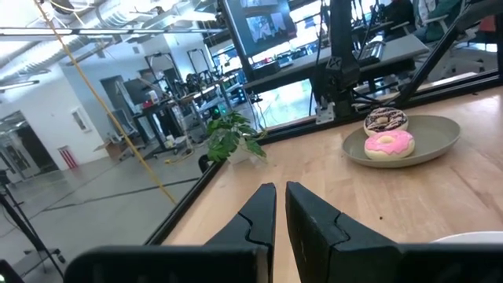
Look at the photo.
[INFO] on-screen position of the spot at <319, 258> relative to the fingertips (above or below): Below.
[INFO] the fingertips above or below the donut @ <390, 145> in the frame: Below.
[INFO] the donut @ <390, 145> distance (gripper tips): 39 centimetres.
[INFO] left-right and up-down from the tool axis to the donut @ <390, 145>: Right: 22 centimetres, down: 9 centimetres.
